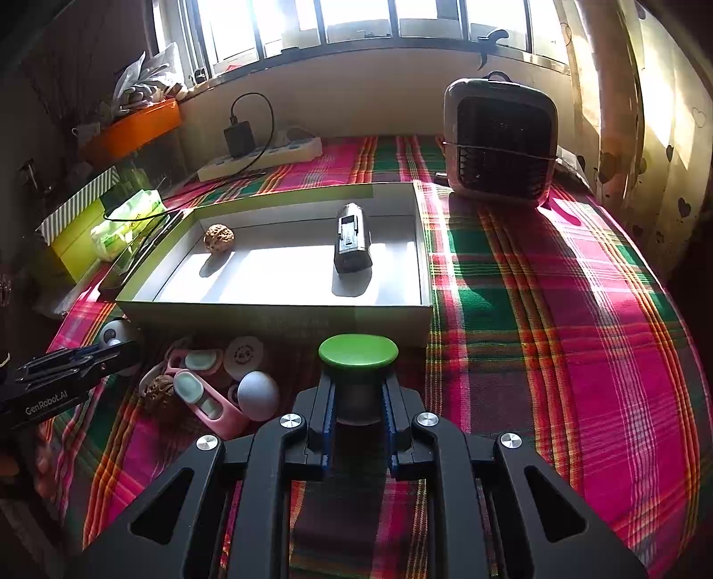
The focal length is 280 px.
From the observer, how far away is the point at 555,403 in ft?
0.372

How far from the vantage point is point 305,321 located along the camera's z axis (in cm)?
14.2

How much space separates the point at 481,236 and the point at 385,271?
0.099 meters

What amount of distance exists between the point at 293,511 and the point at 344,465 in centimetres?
3.5

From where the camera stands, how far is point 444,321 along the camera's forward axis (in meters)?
0.163

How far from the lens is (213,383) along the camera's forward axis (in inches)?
5.37

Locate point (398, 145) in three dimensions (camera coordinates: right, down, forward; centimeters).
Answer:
(7.9, -27.4, 43.3)

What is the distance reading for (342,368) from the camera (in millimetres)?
105

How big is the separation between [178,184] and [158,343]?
0.514 metres

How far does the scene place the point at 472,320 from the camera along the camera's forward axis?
0.160 metres

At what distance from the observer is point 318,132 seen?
0.503 m

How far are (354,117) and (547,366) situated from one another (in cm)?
54.9

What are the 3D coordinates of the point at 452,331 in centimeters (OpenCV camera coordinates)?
(5.9, 2.0, 15.7)

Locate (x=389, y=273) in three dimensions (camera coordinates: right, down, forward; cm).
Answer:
(2.5, -1.8, 19.6)

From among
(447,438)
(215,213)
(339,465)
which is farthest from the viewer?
(215,213)

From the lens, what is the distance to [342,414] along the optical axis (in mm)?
102

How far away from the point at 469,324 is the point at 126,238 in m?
0.462

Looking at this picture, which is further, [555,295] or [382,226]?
[382,226]

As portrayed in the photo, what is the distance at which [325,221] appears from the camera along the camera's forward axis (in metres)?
0.257

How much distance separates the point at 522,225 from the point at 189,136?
723 mm

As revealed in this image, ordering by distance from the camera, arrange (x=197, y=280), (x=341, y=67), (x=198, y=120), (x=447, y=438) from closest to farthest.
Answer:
(x=447, y=438)
(x=197, y=280)
(x=341, y=67)
(x=198, y=120)

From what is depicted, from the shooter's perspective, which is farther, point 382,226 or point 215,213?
point 215,213

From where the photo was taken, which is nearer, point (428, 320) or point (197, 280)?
point (428, 320)
